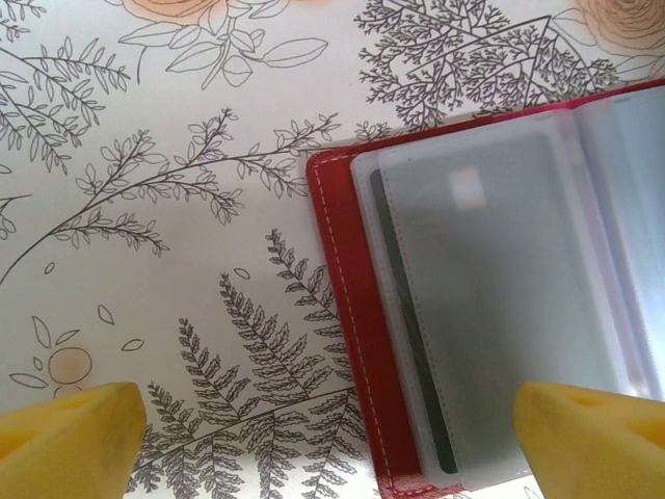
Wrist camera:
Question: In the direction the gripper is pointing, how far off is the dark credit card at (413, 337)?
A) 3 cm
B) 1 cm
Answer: A)

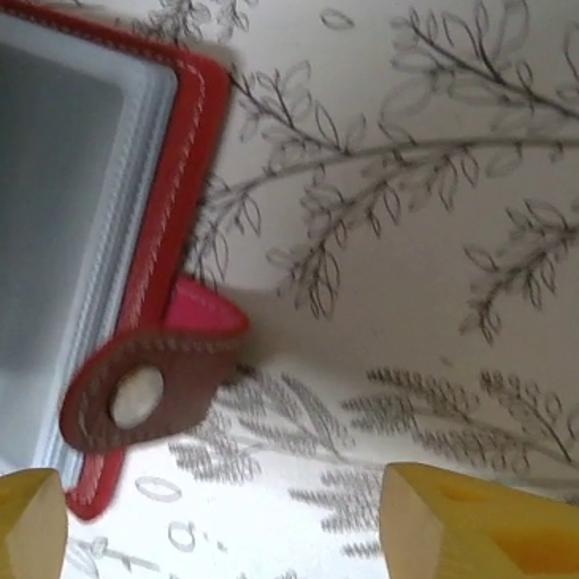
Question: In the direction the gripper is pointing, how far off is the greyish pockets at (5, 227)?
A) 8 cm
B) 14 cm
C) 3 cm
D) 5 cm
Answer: D)

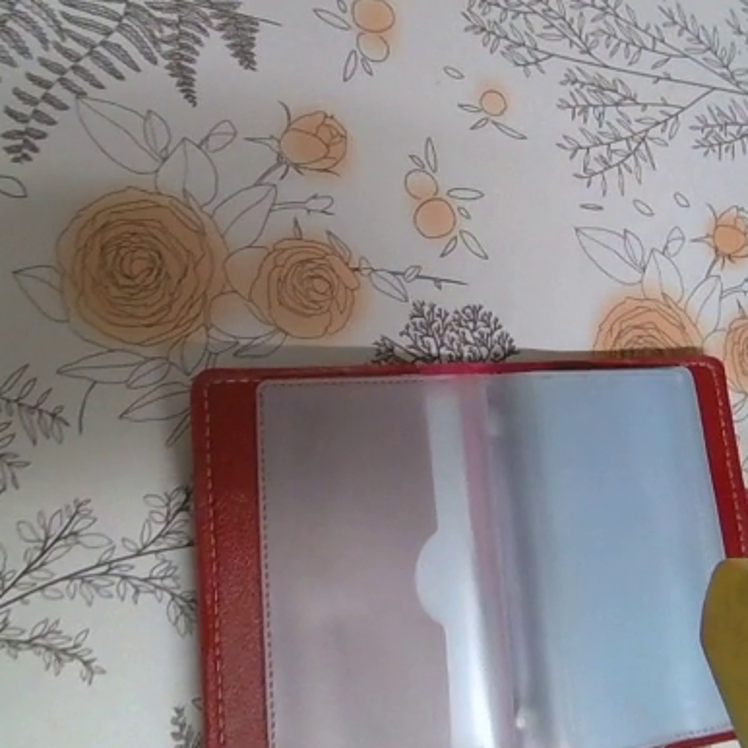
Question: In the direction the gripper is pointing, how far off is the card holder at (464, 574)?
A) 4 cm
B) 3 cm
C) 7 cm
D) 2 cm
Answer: C)

